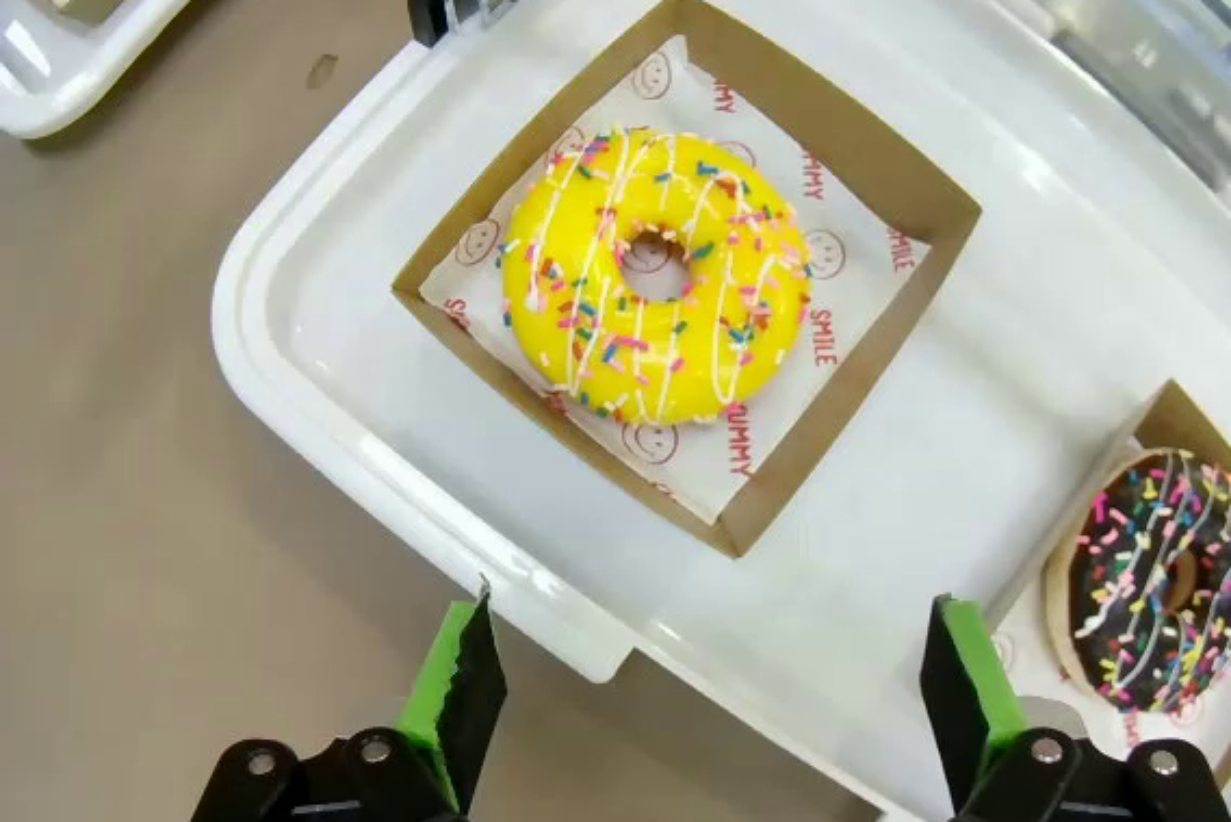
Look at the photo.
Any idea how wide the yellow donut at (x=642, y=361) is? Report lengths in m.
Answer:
0.088
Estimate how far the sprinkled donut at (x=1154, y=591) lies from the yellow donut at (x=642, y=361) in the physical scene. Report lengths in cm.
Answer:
18.2
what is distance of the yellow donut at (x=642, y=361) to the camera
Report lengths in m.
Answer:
0.217
